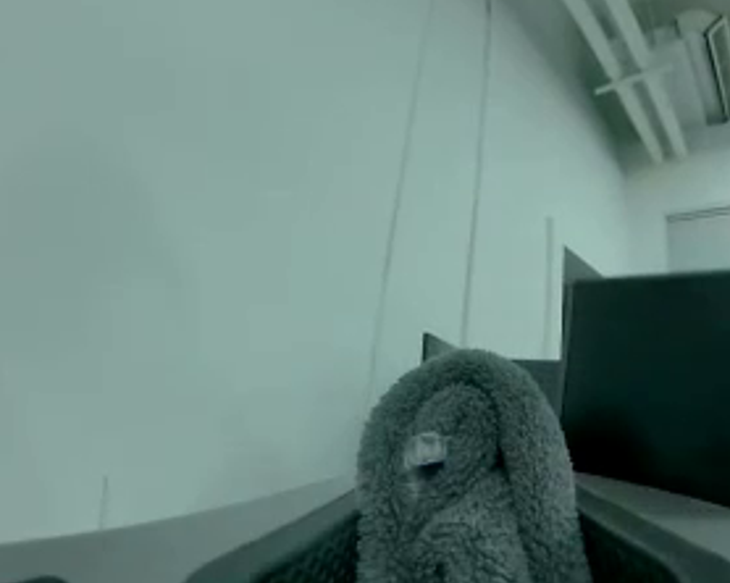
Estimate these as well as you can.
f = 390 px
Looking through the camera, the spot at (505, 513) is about 0.07 m away.
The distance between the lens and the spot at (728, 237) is 1.82 m.
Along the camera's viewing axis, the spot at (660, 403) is 0.10 m out.
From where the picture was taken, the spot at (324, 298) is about 0.89 m away.
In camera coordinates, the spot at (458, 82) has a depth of 1.24 m.
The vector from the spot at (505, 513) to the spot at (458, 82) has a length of 1.42 m.
